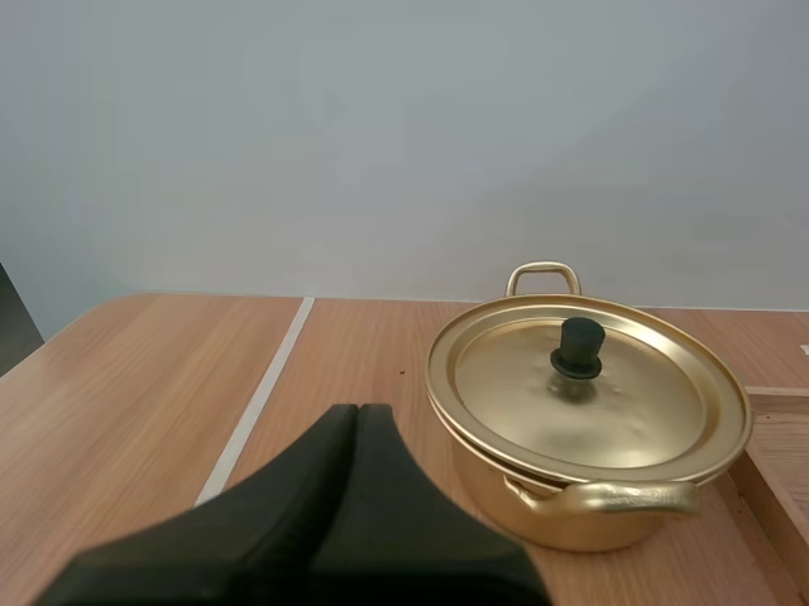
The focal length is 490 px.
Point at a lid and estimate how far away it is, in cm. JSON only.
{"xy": [574, 388], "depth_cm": 25.9}
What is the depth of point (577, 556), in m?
0.257
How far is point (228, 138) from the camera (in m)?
0.425
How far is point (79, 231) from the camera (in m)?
0.490
